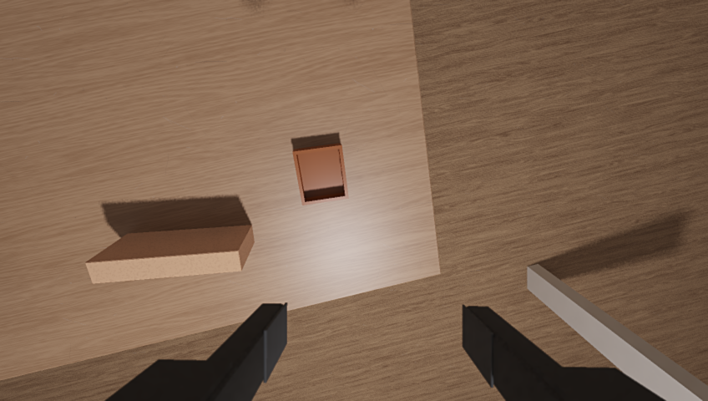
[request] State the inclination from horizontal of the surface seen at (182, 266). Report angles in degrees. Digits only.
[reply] 0
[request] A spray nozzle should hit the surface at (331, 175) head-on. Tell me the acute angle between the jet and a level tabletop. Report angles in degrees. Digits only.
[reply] 90
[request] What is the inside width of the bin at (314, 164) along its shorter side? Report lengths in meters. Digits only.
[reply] 0.06
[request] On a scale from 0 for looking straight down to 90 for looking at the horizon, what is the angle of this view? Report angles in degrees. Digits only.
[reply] 19
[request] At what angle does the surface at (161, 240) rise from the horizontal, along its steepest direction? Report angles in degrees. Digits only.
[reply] 90
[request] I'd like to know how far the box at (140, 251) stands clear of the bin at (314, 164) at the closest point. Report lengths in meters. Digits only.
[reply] 0.08
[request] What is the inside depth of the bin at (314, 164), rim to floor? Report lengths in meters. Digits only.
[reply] 0.02
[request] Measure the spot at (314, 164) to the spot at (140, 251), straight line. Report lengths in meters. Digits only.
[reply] 0.23
